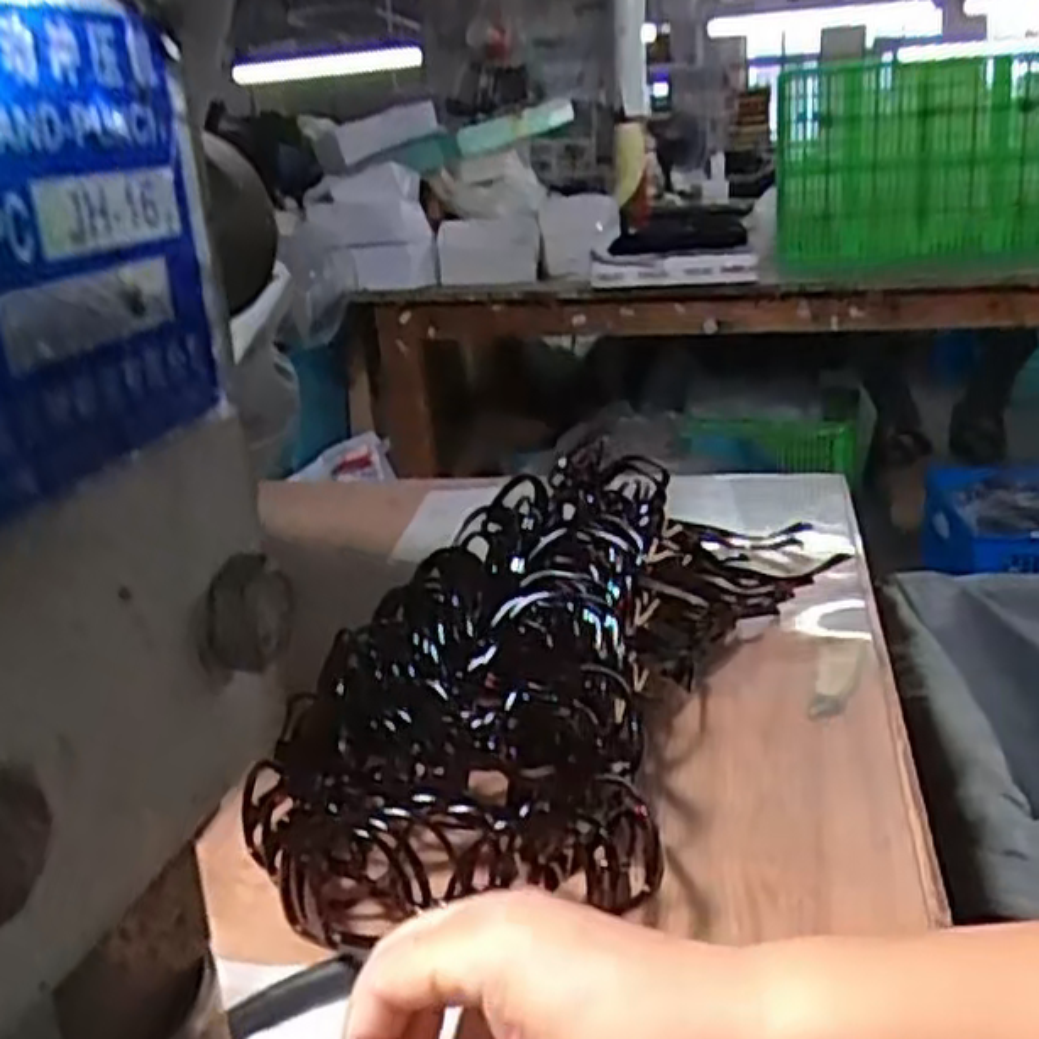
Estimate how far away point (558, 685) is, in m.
0.559
